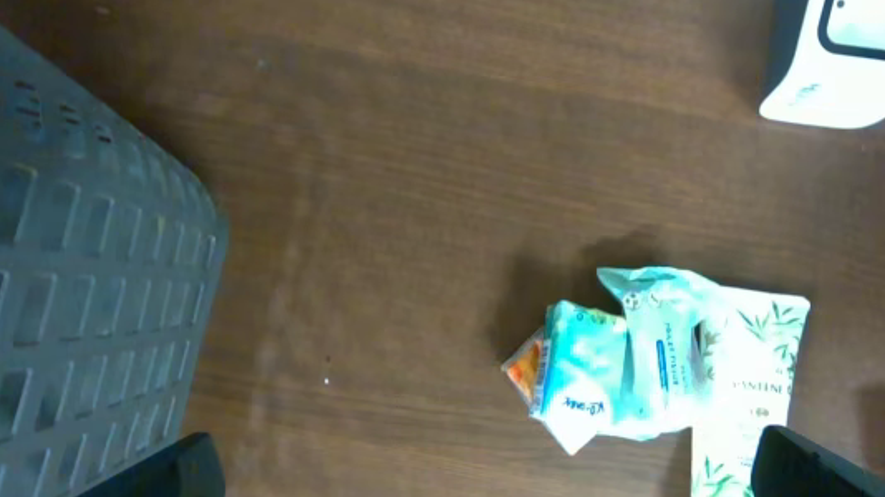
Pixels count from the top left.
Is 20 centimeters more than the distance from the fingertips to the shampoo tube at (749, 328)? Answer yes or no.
no
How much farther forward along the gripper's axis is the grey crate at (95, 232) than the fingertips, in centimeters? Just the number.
14.1
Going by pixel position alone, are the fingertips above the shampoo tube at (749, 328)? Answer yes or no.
no
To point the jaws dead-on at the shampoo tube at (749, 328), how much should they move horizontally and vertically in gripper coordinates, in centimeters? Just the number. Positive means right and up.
[17.9, -12.8]
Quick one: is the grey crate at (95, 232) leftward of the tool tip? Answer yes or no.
yes
